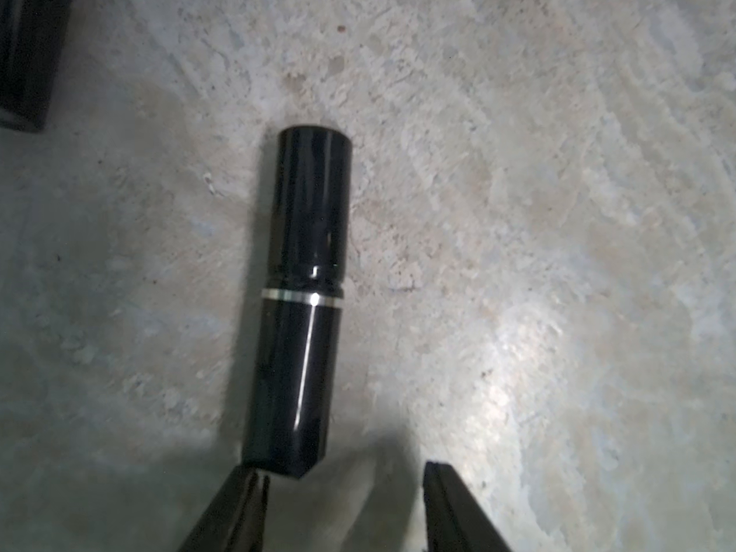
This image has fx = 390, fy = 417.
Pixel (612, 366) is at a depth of 12.1 centimeters.
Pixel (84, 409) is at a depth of 9.9 centimeters.
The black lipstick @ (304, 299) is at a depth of 9.2 centimeters.
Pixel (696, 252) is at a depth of 12.7 centimeters.
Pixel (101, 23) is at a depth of 10.6 centimeters.
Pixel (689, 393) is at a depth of 12.3 centimeters.
